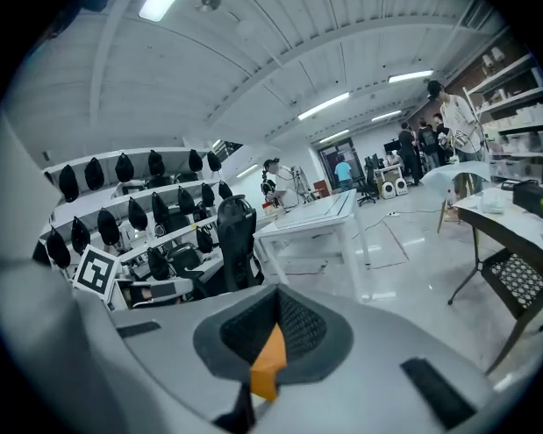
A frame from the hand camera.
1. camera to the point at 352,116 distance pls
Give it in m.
3.511m
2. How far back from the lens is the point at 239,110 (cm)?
225.6cm
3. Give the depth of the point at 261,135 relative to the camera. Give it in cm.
374.3cm
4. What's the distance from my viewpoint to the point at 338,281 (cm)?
113.4cm
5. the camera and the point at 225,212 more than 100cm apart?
nope
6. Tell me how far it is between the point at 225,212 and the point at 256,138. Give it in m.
3.656m
